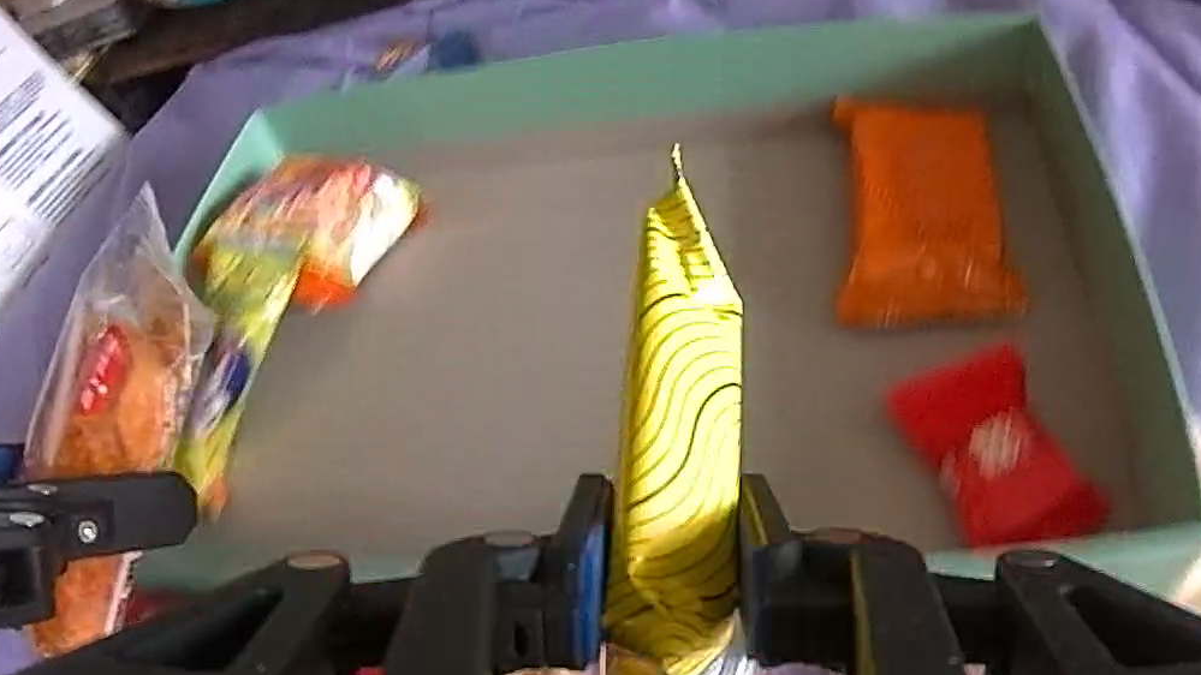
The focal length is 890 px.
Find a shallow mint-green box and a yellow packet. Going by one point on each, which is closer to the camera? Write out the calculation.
Shallow mint-green box: pixel (412, 417), depth ≈ 34.1 cm
Yellow packet: pixel (673, 536), depth ≈ 12.0 cm
Comparison: 12.0 < 34.1
Answer: yellow packet
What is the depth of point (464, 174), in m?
0.434
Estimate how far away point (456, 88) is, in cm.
40.1
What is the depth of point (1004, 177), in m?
0.364
